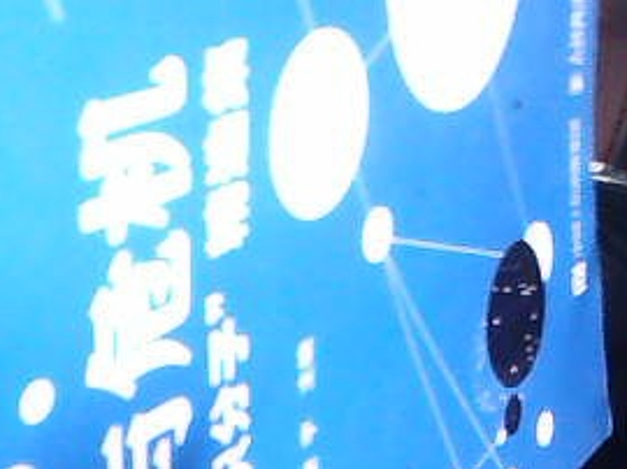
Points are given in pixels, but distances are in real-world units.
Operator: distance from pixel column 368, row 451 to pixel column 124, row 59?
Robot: 3.9 in.
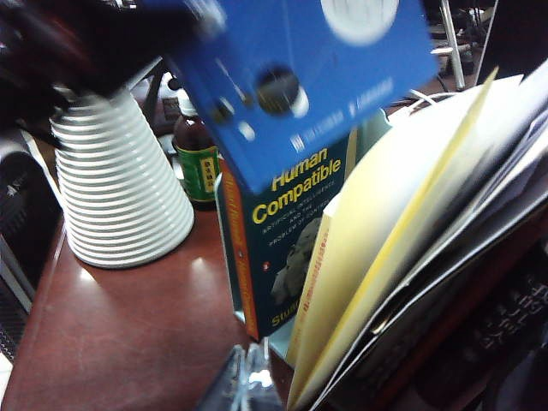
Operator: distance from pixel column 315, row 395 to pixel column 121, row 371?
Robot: 8.4 in.
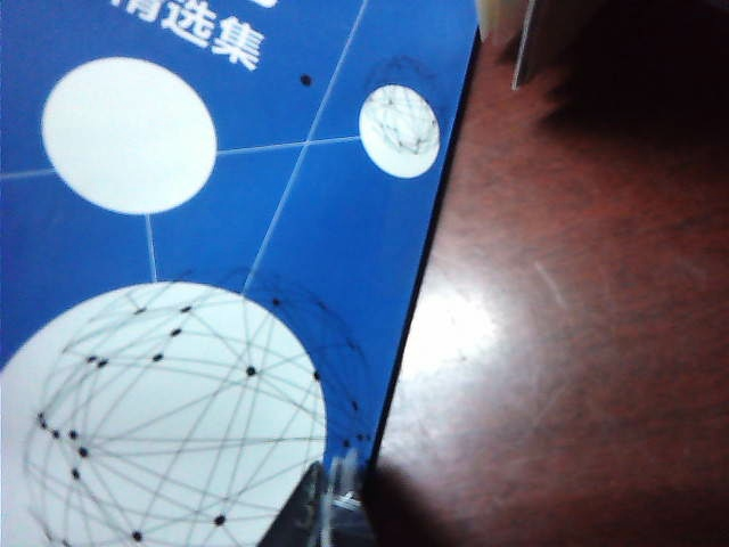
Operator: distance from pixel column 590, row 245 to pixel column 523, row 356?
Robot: 1.1 in.
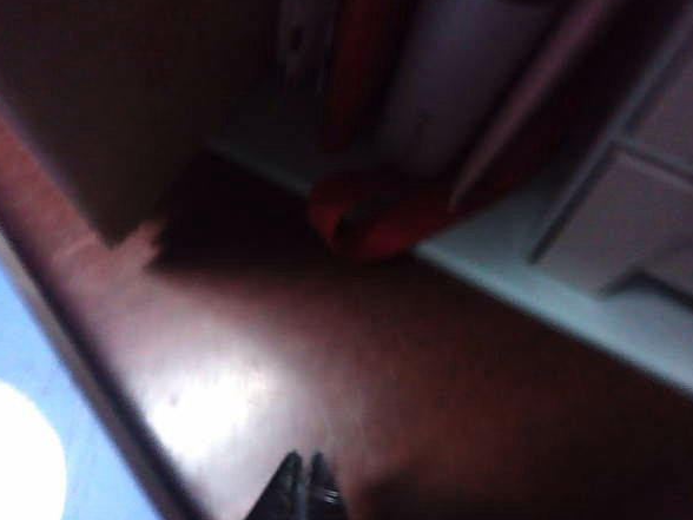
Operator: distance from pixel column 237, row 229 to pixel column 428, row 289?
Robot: 2.4 in.
